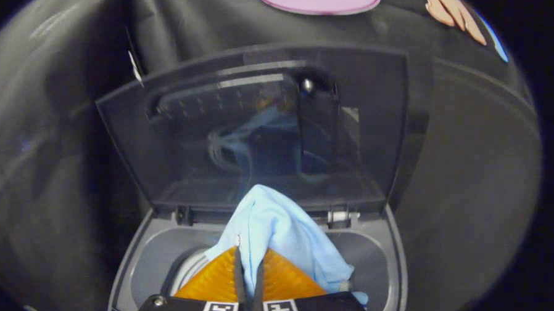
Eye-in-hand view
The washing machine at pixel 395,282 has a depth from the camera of 15.2 cm.
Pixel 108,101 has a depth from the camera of 19.4 cm.
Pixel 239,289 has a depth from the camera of 8.1 cm.
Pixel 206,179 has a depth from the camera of 27.1 cm.
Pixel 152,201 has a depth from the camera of 29.4 cm.
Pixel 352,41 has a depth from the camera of 31.4 cm.
